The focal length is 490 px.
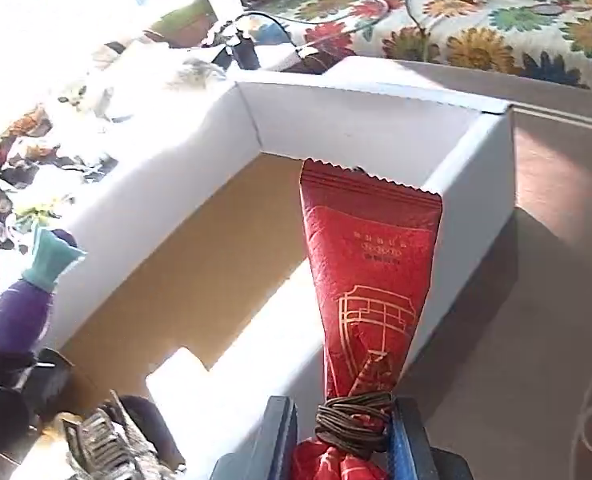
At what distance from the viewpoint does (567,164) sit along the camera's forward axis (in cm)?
41.0

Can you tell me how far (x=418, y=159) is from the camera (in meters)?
0.411

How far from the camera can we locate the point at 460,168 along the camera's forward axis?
0.295 meters

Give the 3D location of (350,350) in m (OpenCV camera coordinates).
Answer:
(0.014, 0.028, 0.124)

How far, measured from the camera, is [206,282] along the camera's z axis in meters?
0.449

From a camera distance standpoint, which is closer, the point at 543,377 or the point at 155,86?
the point at 543,377

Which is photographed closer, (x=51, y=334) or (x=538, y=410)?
(x=538, y=410)

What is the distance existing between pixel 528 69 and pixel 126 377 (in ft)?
2.594

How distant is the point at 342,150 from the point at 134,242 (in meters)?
0.229

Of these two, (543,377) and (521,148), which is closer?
(543,377)

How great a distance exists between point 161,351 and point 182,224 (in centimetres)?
16.4

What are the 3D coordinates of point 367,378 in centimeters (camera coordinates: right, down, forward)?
(1.8, 3.5, 11.9)

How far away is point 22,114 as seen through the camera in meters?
1.152

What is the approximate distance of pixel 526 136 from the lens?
45.5 cm

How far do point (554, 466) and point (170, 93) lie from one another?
0.830m

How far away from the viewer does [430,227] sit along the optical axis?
13.8cm

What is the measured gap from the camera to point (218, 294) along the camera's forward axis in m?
0.431
